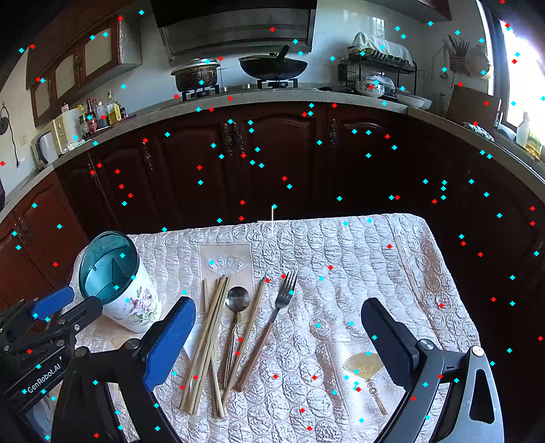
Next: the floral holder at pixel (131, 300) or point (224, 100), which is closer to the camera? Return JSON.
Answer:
{"value": "floral holder at pixel (131, 300)"}
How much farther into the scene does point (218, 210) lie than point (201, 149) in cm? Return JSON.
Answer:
{"value_cm": 22.1}
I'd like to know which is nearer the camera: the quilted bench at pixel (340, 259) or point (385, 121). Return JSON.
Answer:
{"value": "quilted bench at pixel (340, 259)"}
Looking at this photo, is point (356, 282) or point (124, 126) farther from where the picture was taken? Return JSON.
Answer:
{"value": "point (124, 126)"}
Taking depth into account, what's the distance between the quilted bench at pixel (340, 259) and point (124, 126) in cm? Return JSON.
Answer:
{"value_cm": 101.3}
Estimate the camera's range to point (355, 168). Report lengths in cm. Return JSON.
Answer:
{"value_cm": 91.1}
